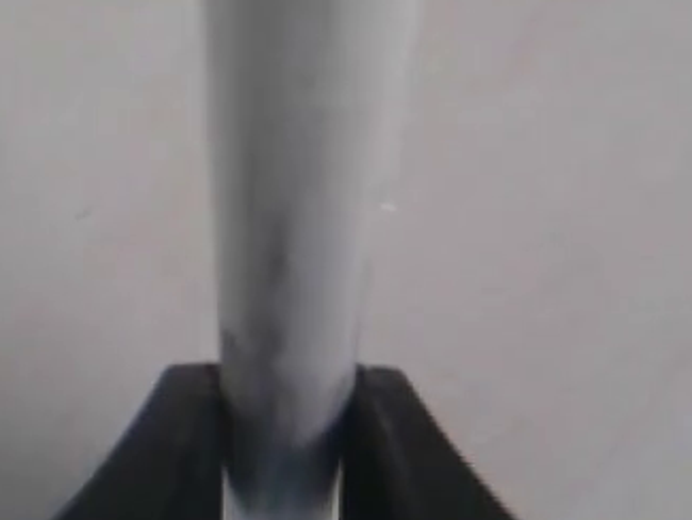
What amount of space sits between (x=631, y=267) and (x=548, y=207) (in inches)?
0.71

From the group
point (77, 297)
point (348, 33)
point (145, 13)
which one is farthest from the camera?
point (77, 297)

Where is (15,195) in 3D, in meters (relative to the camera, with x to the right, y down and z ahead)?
(-0.050, -0.010, 0.155)

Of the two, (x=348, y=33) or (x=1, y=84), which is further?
(x=1, y=84)

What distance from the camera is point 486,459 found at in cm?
19.1

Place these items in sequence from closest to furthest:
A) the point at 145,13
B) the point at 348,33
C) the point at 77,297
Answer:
1. the point at 348,33
2. the point at 145,13
3. the point at 77,297

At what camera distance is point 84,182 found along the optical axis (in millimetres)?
154

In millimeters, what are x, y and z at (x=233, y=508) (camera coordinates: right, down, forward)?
(-12, 26, 115)

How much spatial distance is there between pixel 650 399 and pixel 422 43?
0.257 ft

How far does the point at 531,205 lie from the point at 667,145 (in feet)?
0.070

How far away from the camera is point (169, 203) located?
6.20 inches

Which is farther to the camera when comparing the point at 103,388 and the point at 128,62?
the point at 103,388

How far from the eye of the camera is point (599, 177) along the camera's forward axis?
15.9cm

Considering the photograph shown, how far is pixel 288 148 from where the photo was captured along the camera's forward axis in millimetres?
103

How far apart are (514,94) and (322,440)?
6.5 centimetres

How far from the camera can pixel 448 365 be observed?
0.179 m

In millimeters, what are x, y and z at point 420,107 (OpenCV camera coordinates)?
(11, -22, 150)

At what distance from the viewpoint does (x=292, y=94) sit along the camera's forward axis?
100 millimetres

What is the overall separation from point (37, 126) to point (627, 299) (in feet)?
0.315

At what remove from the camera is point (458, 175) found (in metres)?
0.157

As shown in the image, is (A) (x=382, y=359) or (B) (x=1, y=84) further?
(A) (x=382, y=359)

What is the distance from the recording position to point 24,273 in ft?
0.537
